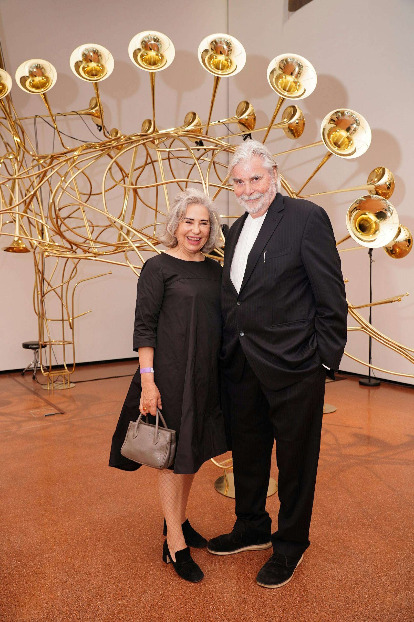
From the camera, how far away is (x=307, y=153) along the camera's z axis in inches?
287

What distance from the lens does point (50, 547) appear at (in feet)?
7.51

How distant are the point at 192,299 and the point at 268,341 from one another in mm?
348

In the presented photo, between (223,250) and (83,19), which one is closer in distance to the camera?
(223,250)

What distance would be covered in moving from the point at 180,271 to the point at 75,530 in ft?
4.84

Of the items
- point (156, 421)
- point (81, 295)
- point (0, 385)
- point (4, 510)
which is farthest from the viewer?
point (81, 295)

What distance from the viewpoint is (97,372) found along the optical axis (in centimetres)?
705

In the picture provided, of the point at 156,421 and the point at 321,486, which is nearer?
the point at 156,421

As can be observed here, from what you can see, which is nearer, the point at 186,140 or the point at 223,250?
the point at 223,250

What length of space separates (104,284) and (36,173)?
4499mm

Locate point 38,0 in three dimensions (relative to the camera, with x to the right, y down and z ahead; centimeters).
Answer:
(-240, -444, 685)

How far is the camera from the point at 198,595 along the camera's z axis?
1.89m

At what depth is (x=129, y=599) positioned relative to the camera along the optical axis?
1.87 m

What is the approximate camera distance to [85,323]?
7.62 m

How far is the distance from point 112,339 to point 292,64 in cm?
566

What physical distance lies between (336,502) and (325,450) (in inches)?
35.1

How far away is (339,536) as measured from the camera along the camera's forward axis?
2.37 m

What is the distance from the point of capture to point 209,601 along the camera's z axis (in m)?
1.85

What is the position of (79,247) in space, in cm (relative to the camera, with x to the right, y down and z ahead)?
(-104, -52, 388)

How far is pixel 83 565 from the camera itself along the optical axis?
6.95 ft

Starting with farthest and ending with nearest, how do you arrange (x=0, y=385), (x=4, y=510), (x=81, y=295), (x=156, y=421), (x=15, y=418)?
(x=81, y=295)
(x=0, y=385)
(x=15, y=418)
(x=4, y=510)
(x=156, y=421)

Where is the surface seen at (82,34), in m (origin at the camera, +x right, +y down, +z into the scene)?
(-1.87, -4.16, 7.21)

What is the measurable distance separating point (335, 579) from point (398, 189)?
5.06 meters
